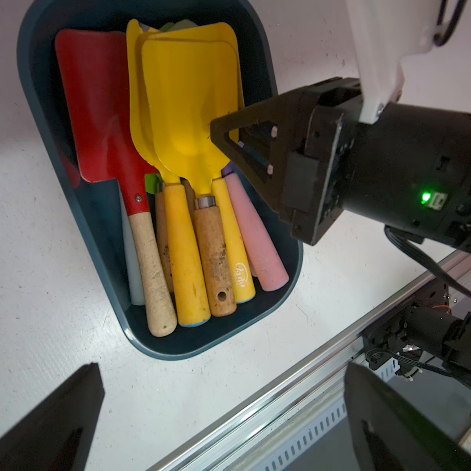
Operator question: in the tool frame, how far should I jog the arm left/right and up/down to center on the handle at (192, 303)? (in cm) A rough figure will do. It's 2 centimetres to the left and 5 centimetres down.
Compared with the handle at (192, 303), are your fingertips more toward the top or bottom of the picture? The fingertips are closer to the bottom edge than the handle at (192, 303).
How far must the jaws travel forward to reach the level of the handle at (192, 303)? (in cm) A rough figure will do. Looks like 9 centimetres.
